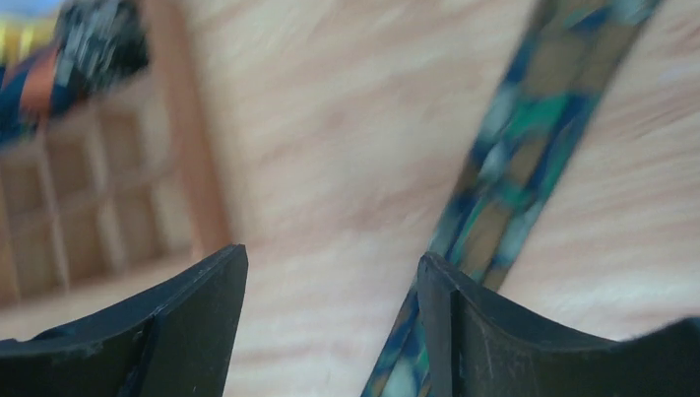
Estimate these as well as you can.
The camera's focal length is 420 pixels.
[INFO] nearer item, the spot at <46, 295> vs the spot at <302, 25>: The spot at <302, 25>.
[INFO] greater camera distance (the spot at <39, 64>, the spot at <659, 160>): The spot at <39, 64>.
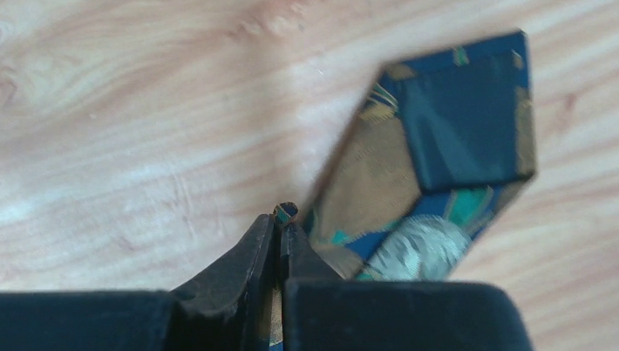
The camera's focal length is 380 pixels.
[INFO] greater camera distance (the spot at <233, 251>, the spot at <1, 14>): The spot at <1, 14>.
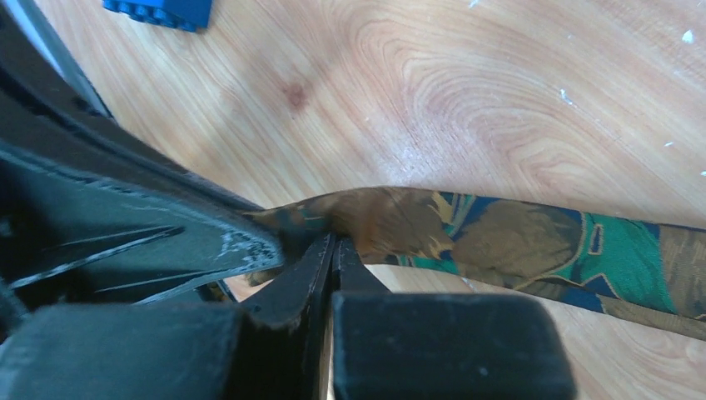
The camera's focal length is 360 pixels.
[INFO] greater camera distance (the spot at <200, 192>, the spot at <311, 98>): The spot at <311, 98>.
